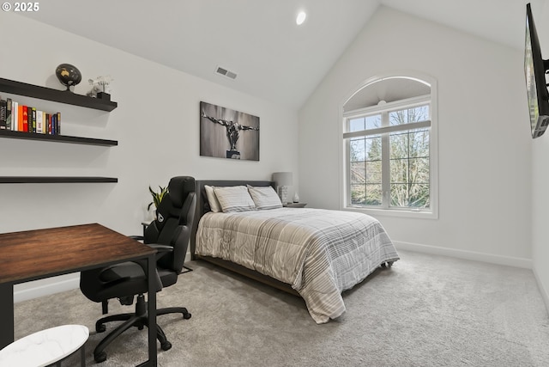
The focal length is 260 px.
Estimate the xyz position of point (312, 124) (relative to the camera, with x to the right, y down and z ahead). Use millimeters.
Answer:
(771, -1196, 5309)

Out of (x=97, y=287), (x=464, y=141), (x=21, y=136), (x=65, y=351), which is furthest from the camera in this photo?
(x=464, y=141)

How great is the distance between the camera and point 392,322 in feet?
6.48

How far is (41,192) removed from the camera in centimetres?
254

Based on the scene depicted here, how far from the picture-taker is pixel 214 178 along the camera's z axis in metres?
4.05

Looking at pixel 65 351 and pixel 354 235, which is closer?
pixel 65 351

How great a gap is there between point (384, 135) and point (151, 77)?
144 inches

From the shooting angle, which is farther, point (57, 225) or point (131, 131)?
point (131, 131)

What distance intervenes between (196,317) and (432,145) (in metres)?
3.83

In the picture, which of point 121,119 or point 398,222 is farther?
point 398,222

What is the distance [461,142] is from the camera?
3.62 m

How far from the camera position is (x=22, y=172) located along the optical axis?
243 cm

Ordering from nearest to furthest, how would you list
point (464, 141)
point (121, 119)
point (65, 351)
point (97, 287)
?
point (65, 351), point (97, 287), point (121, 119), point (464, 141)

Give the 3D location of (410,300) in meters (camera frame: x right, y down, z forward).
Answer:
(1.21, 1.04, 2.35)

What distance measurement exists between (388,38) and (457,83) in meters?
1.33

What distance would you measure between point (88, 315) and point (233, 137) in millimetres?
2925

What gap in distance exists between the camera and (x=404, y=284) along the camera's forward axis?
107 inches

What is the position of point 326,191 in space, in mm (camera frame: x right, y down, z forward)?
(1003, 149, 5078)

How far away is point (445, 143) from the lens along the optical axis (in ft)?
12.3

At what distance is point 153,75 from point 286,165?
2.82m

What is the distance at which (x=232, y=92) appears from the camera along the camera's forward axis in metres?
4.28

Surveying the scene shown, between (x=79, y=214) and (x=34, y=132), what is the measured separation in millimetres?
882

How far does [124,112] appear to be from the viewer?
3084 millimetres
